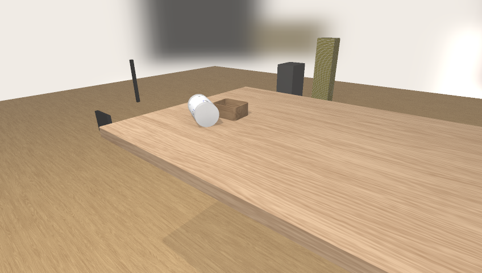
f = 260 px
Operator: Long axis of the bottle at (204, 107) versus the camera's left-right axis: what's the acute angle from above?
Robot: about 69 deg
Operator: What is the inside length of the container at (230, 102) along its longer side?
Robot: about 3.0 inches
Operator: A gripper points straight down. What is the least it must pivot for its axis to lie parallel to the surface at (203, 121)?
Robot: about 0 deg
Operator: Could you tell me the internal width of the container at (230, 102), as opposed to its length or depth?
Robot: about 2.4 inches
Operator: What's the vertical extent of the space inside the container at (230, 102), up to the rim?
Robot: about 1.3 inches
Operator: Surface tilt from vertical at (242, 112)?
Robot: about 0 deg
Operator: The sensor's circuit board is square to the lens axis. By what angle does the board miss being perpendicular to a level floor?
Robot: about 23 deg
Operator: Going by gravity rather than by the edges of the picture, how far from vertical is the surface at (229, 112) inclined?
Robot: about 0 deg
